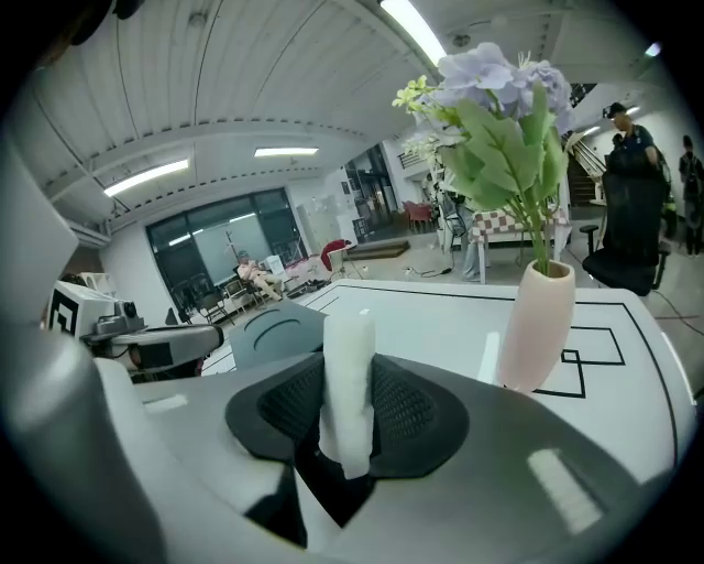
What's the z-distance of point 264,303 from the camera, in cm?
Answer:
approx. 320.1 centimetres
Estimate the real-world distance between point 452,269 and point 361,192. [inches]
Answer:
approx. 160.6 inches
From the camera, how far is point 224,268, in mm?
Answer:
approx. 3363 millimetres
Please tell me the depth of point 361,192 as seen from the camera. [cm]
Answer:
approx. 507.0 centimetres
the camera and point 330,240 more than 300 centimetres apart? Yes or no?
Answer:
yes
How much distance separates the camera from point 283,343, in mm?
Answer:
approx. 216 millimetres
